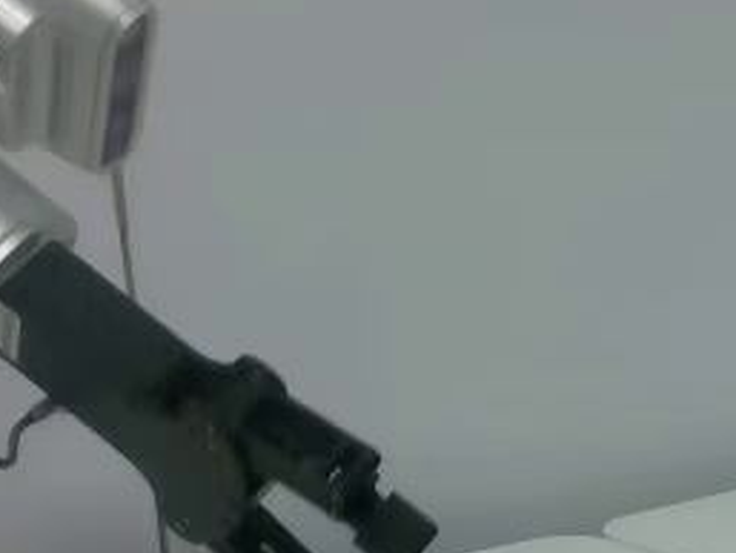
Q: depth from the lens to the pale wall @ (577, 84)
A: 0.926m.
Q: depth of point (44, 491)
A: 0.837m.
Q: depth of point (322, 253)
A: 0.880m.
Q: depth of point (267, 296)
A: 0.871m.
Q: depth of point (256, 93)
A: 0.862m.
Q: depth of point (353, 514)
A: 0.583m.
